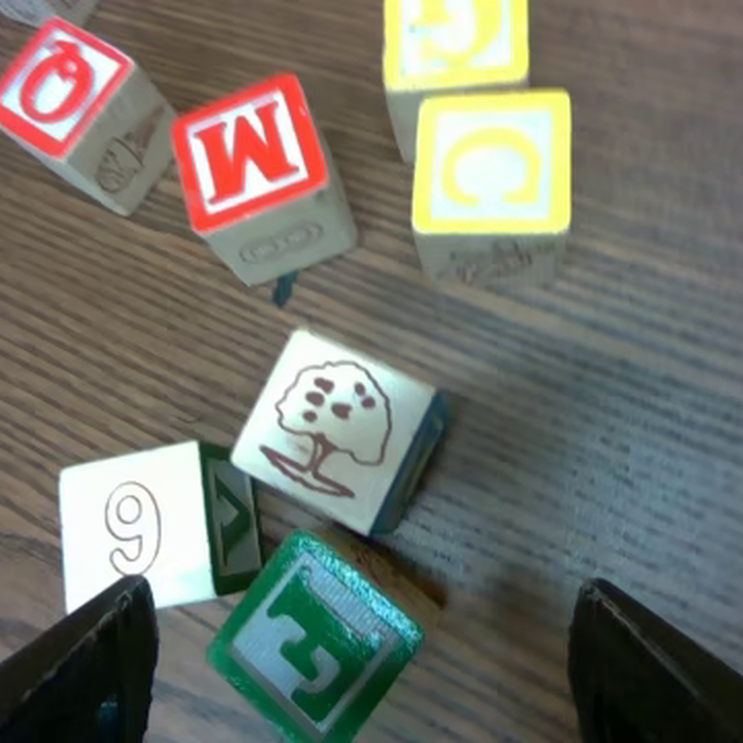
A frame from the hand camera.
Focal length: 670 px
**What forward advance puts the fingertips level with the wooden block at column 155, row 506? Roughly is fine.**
0.03 m.

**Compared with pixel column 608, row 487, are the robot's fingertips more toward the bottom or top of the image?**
Bottom.

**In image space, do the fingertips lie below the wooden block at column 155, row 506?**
Yes.

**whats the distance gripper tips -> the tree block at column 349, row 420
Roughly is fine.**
0.04 m.

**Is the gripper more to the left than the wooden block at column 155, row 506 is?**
No.

